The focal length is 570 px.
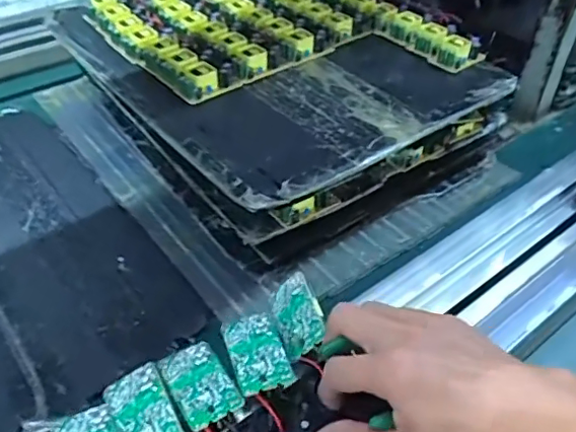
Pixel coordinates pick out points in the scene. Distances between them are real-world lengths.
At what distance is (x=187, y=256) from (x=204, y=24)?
0.275 meters

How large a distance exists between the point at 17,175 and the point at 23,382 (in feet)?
0.965

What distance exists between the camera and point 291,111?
572 mm

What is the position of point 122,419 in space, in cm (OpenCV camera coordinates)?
(-10.7, 13.1, 36.8)

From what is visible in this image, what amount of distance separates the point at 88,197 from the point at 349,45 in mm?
358

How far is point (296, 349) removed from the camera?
0.411m

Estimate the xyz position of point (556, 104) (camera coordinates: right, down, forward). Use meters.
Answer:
(0.383, -0.159, 0.801)

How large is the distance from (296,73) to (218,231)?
0.638 ft

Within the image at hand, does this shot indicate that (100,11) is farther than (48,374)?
Yes

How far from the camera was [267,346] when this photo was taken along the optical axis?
0.406 m

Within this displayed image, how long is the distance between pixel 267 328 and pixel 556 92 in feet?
1.894

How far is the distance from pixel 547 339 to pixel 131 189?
0.474m

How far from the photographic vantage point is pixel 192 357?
1.324 feet

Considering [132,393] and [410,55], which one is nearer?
[132,393]

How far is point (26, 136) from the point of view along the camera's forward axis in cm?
74.2

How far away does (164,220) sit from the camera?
24.67 inches

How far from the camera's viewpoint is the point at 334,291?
1.821 feet

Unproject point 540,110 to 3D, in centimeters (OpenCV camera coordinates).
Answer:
(34.7, -14.6, 77.2)

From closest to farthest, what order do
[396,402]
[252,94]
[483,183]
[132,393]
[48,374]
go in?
[396,402], [132,393], [48,374], [252,94], [483,183]

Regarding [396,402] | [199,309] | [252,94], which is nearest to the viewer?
[396,402]

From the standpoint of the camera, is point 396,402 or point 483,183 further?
point 483,183

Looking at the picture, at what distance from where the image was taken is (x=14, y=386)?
47.0 cm

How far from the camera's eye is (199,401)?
1.227 ft
